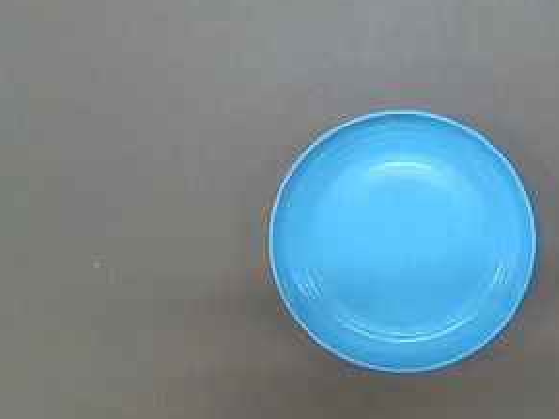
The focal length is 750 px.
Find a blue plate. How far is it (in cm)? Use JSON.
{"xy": [401, 221], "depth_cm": 57.0}
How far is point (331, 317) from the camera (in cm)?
57.6
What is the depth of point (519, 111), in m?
0.56
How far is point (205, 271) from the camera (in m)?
0.59
